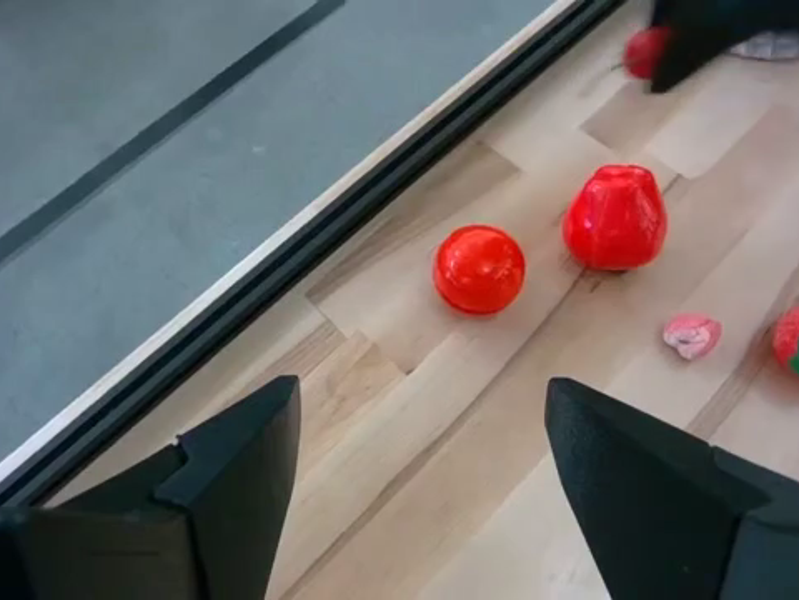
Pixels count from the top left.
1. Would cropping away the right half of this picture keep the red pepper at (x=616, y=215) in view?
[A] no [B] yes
A
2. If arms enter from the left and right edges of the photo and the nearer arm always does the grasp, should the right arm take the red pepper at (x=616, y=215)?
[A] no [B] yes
B
